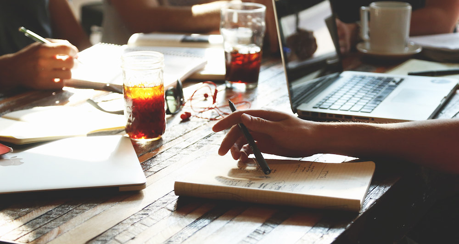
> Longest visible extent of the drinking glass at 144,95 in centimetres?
12.7
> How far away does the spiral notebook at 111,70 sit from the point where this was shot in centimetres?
126.6
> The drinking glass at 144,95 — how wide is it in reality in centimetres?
5.6
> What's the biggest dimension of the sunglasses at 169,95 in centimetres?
15.2
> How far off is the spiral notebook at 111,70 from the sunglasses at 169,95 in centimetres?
21.5
